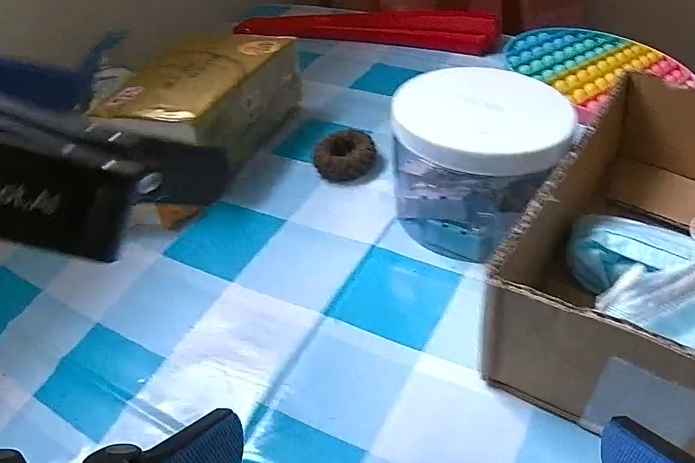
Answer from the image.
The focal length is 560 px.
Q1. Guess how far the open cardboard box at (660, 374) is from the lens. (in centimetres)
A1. 18.7

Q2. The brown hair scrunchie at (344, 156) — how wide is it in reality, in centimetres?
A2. 4.2

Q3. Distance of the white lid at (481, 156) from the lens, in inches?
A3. 10.2

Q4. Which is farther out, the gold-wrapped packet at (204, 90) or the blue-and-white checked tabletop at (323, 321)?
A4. gold-wrapped packet

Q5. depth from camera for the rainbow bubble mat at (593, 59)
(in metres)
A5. 0.487

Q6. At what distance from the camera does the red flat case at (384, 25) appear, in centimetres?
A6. 51.5

